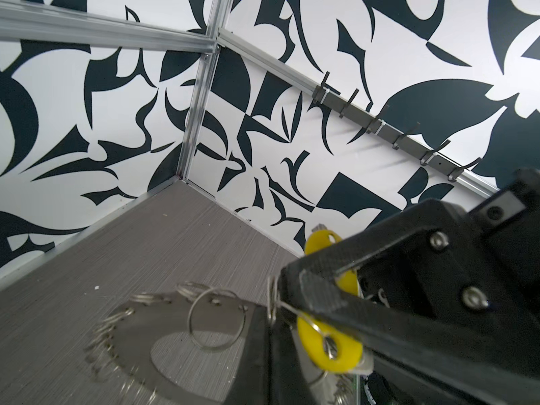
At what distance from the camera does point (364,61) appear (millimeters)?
531 mm.
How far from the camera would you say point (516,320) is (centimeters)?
6.9 cm.
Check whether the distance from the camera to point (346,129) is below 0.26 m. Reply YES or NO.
NO.
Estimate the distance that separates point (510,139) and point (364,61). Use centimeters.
36.7 cm.
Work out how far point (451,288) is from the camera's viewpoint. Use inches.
3.3 in.
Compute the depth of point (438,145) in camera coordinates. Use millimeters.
560 mm.
